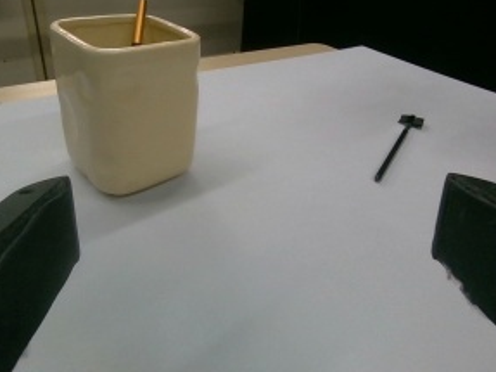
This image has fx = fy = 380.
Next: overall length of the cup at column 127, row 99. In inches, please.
5.3
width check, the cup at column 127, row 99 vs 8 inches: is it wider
no
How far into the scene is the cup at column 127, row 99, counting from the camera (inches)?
9.1
